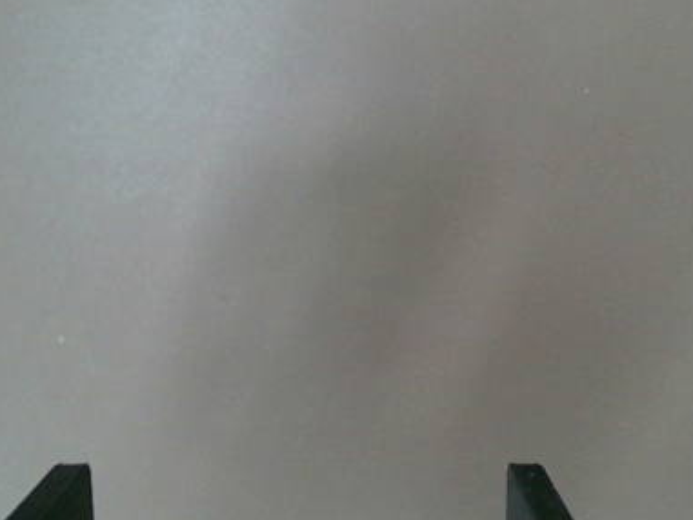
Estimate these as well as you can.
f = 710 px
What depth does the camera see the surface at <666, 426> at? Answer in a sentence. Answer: The camera's distance to the surface at <666, 426> comes out to 19.3 inches.
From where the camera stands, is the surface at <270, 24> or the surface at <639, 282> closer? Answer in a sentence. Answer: Looking at the surface at <270, 24> and the surface at <639, 282>, the camera sits closer to the surface at <270, 24>.
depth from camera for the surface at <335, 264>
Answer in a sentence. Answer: From the viewpoint of this photo, the surface at <335, 264> is 17.1 inches away.
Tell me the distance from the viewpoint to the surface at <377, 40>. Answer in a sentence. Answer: Measured from the camera, the surface at <377, 40> is 15.9 inches away.
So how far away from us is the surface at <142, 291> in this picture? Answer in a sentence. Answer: Along the camera's viewing axis, the surface at <142, 291> is 16.7 inches out.
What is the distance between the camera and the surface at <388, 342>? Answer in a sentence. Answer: The camera's distance to the surface at <388, 342> comes out to 17.7 inches.
